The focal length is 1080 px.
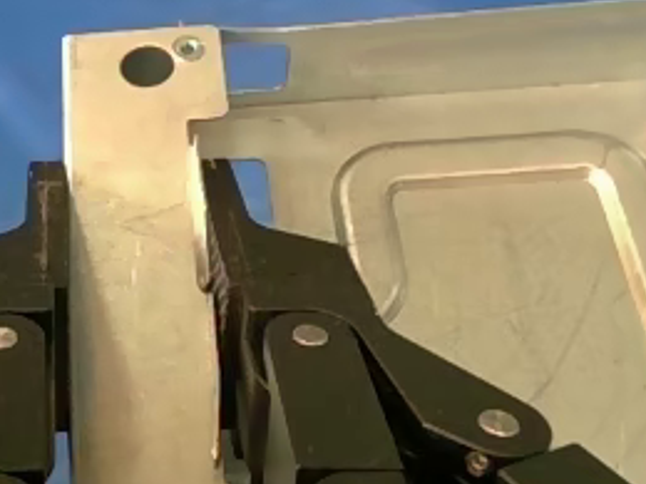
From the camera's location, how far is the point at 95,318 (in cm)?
14.9

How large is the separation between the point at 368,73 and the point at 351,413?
0.357ft

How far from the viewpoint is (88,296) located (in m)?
0.150

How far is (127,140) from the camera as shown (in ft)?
0.540

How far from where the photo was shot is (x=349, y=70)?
207 millimetres

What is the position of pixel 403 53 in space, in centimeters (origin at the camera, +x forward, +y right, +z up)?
(20.7, 1.4, 3.5)

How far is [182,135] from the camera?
0.547ft

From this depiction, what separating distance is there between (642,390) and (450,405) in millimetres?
82

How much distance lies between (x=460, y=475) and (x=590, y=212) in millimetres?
104

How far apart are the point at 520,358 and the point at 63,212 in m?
0.082

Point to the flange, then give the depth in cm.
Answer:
(142, 333), 14.9 cm

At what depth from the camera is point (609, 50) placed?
0.218 meters

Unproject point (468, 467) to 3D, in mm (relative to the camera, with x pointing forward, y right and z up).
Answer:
(112, 13, -22)

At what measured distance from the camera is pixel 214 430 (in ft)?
0.469

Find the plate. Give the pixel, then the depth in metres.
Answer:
(505, 259), 0.201 metres

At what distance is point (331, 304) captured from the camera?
132mm
